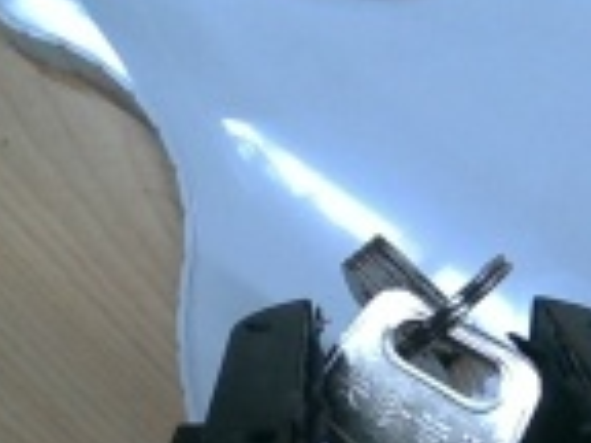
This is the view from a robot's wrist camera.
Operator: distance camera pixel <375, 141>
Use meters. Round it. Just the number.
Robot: 0.21
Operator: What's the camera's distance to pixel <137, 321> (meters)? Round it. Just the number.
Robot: 0.21
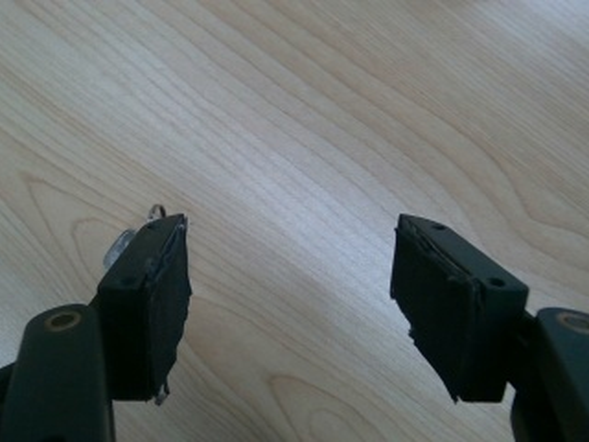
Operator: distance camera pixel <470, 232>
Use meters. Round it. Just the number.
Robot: 0.17
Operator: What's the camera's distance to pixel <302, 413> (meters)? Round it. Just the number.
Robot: 0.15
